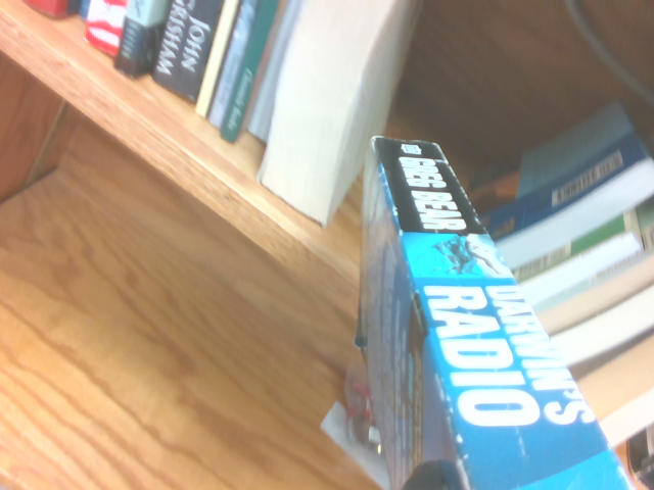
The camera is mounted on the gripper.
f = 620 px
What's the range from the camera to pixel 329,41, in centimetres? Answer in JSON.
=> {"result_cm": 29.3}
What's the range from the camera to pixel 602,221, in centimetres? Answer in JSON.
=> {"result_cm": 34.3}
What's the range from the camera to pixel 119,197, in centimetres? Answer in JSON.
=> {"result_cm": 76.0}
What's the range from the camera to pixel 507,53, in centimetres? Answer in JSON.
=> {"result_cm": 57.8}
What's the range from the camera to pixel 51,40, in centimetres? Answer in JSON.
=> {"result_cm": 30.9}
